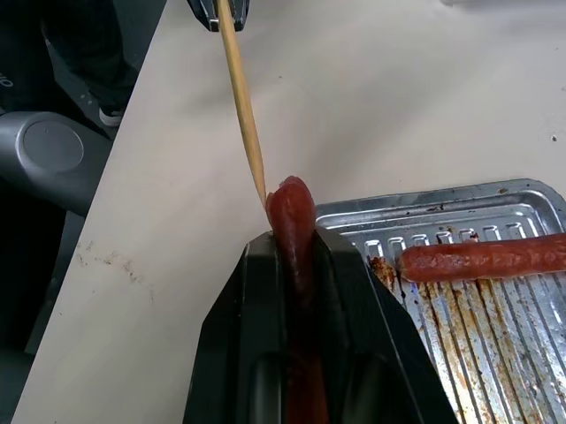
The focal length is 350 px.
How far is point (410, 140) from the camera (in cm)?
21.1
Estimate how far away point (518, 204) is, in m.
0.186
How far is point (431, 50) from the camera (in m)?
0.246
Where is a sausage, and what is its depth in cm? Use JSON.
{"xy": [539, 255], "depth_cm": 15.8}
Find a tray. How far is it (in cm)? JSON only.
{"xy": [492, 333], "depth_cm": 16.2}
